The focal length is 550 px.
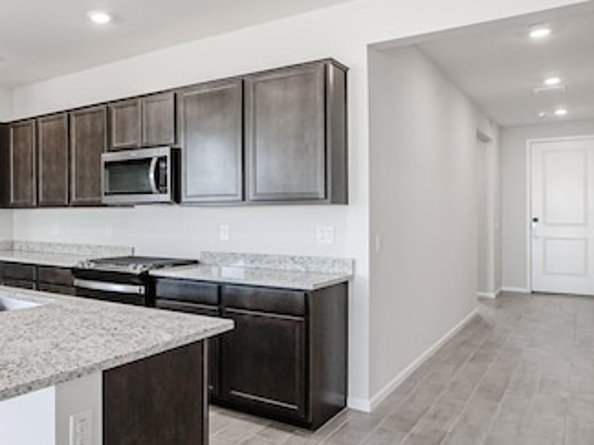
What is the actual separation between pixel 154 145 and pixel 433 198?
2.53 metres

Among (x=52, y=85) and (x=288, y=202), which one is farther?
(x=52, y=85)

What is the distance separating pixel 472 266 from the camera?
6914 millimetres

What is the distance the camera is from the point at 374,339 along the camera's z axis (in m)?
3.76

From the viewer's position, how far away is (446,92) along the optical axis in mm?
5629

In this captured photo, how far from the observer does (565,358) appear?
5.25 metres

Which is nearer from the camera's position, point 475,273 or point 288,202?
point 288,202

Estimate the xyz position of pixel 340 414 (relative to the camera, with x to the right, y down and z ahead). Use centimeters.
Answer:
(24, 121, 358)

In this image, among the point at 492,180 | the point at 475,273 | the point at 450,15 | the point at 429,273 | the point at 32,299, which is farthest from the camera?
the point at 492,180

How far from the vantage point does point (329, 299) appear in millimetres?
3417

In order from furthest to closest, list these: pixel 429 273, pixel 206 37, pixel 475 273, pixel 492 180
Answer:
pixel 492 180
pixel 475 273
pixel 429 273
pixel 206 37

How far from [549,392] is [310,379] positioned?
77.1 inches

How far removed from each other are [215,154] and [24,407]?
256cm

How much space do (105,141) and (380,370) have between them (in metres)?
2.71

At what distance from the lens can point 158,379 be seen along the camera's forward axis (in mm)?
1758

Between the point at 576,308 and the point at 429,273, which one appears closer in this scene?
the point at 429,273

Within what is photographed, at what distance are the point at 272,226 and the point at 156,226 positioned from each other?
114 centimetres

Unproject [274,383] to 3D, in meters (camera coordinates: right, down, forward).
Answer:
(-0.15, 0.95, 3.28)

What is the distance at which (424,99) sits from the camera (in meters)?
4.88

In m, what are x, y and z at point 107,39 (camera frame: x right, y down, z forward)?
(-1.46, -1.41, 4.08)

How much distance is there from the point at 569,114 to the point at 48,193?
6842mm

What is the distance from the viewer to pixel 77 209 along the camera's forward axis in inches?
200
